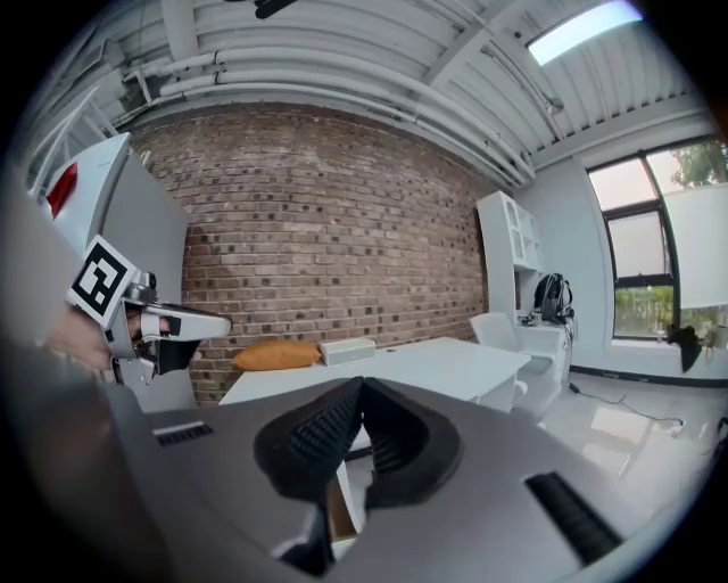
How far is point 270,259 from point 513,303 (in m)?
1.70

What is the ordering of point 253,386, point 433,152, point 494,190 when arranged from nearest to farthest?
point 253,386, point 433,152, point 494,190

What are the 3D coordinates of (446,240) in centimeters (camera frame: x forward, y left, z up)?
(123.2, -62.2, 40.3)

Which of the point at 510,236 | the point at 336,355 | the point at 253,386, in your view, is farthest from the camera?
the point at 510,236

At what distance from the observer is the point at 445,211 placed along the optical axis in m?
1.25

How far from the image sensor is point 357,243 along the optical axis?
96.3 centimetres

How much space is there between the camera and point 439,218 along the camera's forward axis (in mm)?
1220

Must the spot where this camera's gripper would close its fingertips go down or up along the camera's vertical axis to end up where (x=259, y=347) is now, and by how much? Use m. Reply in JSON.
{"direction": "down", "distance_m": 0.180}

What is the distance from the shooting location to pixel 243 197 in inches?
28.94

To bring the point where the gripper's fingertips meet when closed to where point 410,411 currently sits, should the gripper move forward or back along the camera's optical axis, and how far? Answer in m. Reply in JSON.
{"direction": "back", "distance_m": 0.039}

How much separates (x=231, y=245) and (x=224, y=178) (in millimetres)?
422

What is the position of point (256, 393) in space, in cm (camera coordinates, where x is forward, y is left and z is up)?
(45.8, 36.1, -33.2)

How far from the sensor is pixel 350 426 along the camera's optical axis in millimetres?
91

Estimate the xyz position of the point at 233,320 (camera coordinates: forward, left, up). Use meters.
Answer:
(0.711, 0.651, -0.137)

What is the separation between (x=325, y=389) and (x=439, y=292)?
1225 millimetres

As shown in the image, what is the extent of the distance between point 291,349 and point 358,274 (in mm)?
522

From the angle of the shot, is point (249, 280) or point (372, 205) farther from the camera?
point (372, 205)

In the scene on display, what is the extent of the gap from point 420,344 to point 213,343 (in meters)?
1.15

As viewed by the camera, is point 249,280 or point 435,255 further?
point 435,255

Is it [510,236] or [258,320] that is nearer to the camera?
[258,320]

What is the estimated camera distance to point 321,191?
893 millimetres

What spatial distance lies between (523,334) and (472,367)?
0.87 m

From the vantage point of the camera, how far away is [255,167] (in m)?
0.75

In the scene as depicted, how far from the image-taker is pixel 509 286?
3.753ft

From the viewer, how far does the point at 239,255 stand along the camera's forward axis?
732 millimetres

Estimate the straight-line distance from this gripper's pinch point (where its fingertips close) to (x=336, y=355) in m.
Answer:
0.67

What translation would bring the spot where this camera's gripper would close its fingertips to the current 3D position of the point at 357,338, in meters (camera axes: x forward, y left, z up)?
(0.808, 0.041, -0.199)
